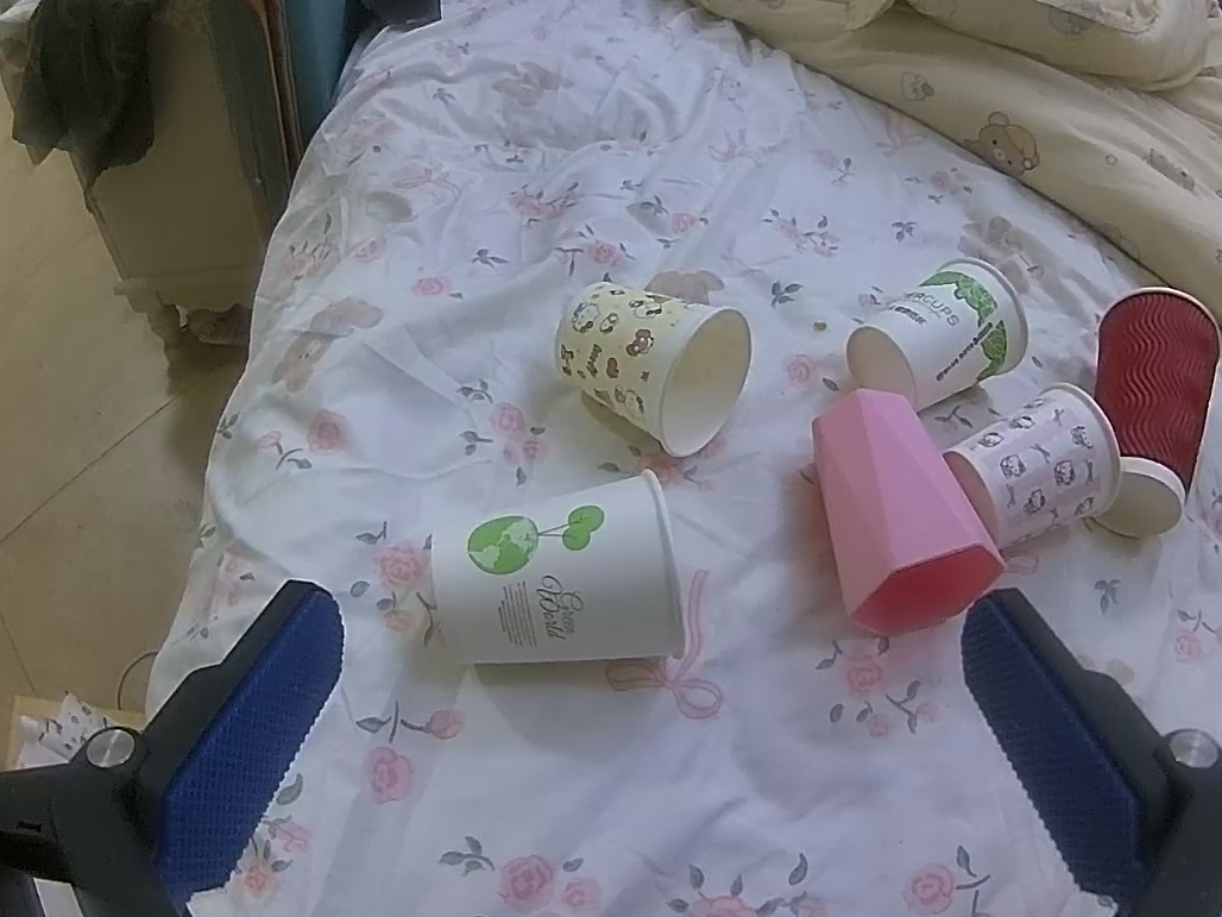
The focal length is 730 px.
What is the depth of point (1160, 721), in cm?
25.7
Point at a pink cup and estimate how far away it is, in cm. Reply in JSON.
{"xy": [913, 544], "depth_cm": 25.8}
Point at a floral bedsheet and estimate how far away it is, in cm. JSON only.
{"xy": [761, 871], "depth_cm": 21.6}
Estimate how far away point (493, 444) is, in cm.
32.3
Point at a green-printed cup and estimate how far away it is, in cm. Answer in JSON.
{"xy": [575, 576], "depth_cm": 23.1}
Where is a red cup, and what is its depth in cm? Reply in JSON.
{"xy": [1157, 356], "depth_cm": 34.4}
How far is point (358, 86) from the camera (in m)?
0.485
